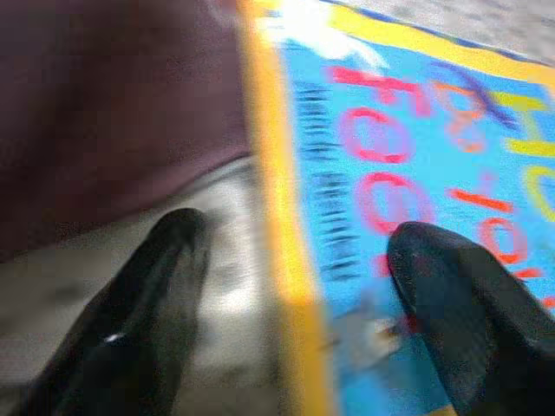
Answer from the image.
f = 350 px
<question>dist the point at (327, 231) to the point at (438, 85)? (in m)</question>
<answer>about 0.087 meters</answer>
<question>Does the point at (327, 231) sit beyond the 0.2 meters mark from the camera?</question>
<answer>no</answer>
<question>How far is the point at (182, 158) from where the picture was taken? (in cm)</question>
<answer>about 10.4 centimeters</answer>
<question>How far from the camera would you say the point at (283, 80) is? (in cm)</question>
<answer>about 11.6 centimeters</answer>
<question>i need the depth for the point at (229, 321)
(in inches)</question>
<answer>about 3.7 inches</answer>
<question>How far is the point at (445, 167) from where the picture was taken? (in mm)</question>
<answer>about 125 millimeters</answer>
